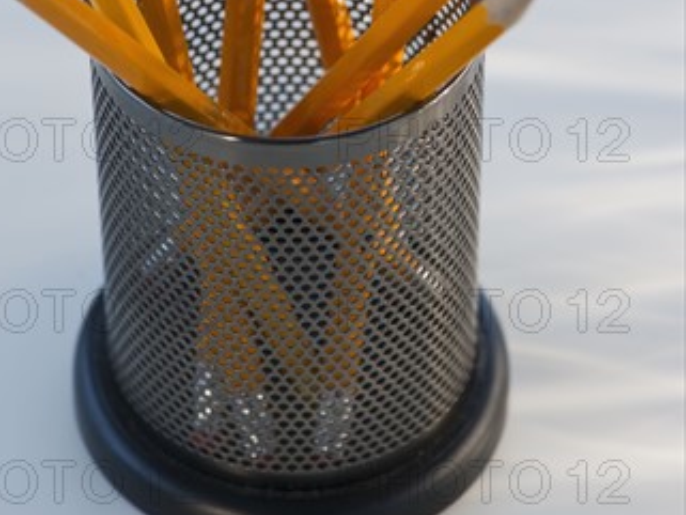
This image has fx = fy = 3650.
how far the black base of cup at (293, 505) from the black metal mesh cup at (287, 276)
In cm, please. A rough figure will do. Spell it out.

Six centimetres.

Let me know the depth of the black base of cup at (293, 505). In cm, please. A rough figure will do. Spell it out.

Seventy-three centimetres.

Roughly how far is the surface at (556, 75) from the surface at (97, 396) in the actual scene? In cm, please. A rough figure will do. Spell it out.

Fourteen centimetres.

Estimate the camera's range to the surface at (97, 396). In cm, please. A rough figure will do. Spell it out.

Seventy-five centimetres.

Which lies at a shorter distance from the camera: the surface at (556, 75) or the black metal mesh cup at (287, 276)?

The black metal mesh cup at (287, 276).

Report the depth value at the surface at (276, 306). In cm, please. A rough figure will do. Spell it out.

Seventy centimetres.

